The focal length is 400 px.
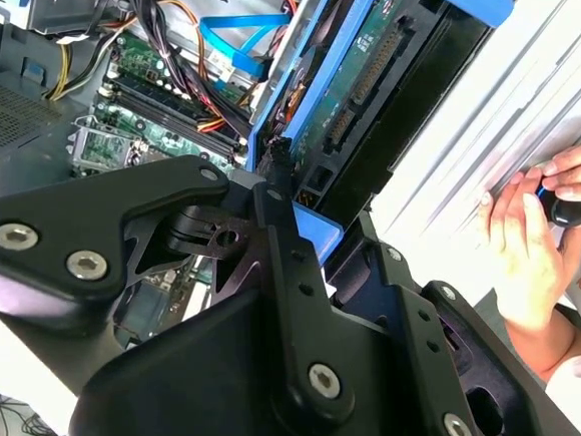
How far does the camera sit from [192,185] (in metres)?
0.100

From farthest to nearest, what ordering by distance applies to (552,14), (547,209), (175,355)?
(547,209)
(552,14)
(175,355)

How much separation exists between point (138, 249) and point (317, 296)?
0.145 ft

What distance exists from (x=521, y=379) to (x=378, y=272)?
43 mm

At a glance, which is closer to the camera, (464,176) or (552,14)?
(552,14)

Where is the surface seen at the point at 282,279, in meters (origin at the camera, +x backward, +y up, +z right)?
(-0.081, -0.012, -0.002)

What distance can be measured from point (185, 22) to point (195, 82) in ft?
0.281

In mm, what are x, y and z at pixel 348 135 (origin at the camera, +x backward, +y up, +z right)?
(-126, 26, 18)

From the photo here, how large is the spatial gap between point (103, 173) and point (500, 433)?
10.6 centimetres

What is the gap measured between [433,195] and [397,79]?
0.381 metres

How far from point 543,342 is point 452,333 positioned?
569 millimetres

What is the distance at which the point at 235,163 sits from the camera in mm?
425

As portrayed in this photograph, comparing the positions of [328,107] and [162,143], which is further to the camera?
[162,143]

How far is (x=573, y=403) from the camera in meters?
0.595

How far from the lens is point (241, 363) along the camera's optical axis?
6.7 cm

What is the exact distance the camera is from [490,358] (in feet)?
0.322

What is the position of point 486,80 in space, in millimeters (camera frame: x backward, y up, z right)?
(-406, 140, 199)

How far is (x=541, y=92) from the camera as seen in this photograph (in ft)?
1.348

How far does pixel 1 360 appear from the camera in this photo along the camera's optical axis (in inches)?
2.47

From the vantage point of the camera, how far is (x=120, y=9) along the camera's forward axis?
33.8 centimetres

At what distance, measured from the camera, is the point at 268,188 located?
0.121 m

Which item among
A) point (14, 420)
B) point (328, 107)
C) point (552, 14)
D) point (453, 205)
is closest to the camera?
point (328, 107)
